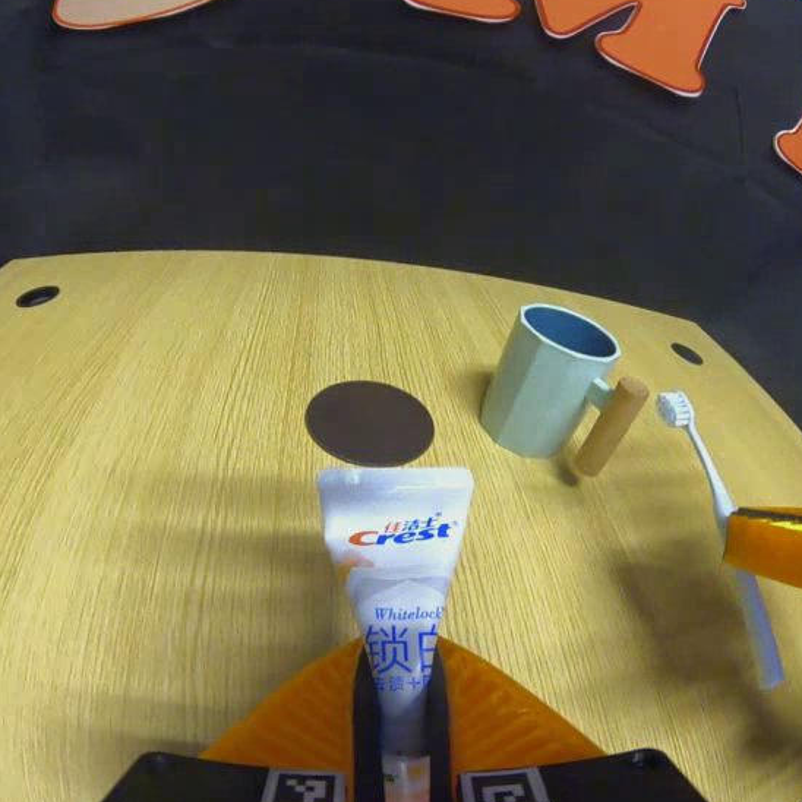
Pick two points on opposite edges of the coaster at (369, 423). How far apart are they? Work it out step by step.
Real size ≈ 9.5 cm
Endpoints: (305, 423), (433, 423)
Size in the image = 433 - 305 = 128 px
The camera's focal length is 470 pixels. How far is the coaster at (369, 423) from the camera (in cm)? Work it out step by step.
Distance = focal length · real size / size in the image = 470 · 9.5 / 128 = 34.9 cm
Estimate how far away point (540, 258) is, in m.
0.55
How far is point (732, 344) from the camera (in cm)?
68.2
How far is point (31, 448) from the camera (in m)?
0.25
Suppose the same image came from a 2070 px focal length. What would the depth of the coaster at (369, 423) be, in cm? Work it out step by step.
Distance = focal length · real size / size in the image = 2070 · 9.5 / 128 = 153.6 cm
